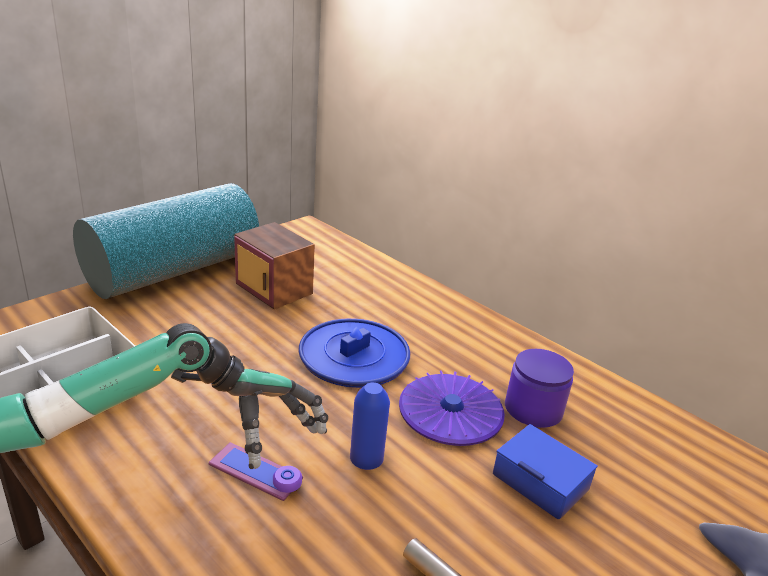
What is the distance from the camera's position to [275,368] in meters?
1.605

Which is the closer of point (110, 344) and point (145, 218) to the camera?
point (110, 344)

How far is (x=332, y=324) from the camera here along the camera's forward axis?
177.3 cm

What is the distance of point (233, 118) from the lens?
2.846m

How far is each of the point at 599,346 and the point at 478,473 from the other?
1271 mm

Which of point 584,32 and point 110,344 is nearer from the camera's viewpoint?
point 110,344

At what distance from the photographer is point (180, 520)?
1.197 metres

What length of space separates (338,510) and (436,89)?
6.084 ft

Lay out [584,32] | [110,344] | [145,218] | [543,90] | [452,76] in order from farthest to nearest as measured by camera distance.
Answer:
1. [452,76]
2. [543,90]
3. [584,32]
4. [145,218]
5. [110,344]

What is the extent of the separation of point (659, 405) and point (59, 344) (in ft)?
4.737

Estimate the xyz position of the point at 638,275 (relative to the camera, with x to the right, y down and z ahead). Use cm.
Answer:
(86.6, -4.3, 227.1)

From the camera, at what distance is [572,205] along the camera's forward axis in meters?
2.366

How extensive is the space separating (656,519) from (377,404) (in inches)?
23.11

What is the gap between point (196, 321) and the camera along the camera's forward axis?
1.751 meters

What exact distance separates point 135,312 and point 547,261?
148.6cm

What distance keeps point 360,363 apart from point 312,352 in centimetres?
12.4

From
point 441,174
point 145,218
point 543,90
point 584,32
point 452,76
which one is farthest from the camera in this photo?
point 441,174

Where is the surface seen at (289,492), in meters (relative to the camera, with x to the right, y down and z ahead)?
(-0.179, 0.388, 1.266)

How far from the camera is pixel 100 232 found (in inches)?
66.71

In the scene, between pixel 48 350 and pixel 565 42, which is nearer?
pixel 48 350

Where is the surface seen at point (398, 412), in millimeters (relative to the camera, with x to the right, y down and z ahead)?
(33, 280, 1504)

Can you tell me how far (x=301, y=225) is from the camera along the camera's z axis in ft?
7.608

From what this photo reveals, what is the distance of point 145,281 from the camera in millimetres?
1800
